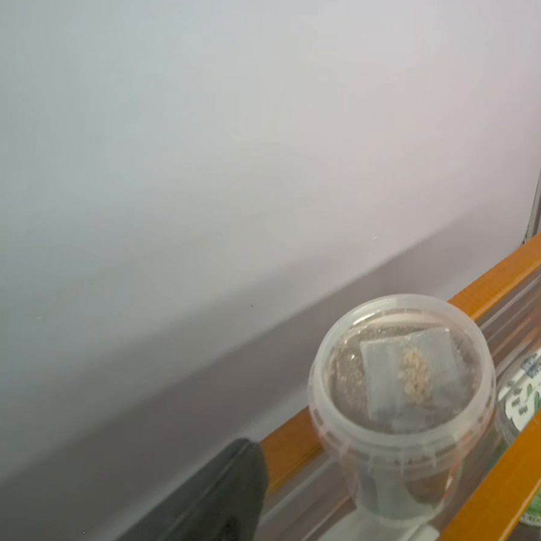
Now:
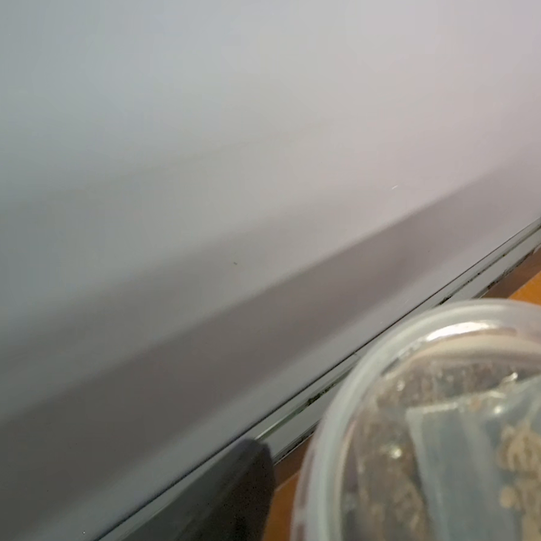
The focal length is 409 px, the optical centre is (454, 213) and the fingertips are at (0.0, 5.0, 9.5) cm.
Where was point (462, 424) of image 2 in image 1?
[385, 348]
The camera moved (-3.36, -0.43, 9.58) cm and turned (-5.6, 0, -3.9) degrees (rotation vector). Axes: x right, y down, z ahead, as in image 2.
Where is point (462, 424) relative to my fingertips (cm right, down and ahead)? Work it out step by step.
Match in image 1: (385, 348)
Lens distortion: small
With the camera's turn undone = (385, 348) rotated by (5.6, 0, 3.9) degrees = (379, 300)
Parallax in y = 300 - 424 = -124 px
Pixels from centre = 300 - 213 = 87 px
Depth = (focal length * move down - pixels from centre * move ahead) / parallax = (409 * (-0.43) - 87 * 9.58) / (-124) = (-175.87 - 833.46) / (-124) = -1009.33 / (-124) = 8.1 cm
Right of the camera ≈ 0.2 cm
Down from the camera ≈ 3.9 cm
From the fingertips = (right, down, depth) - fingertips = (0.2, 3.9, 8.1) - (0.0, 5.0, 9.5) = (0.2, -1.1, -1.4) cm
Would the fingertips close on that exact spot? maybe
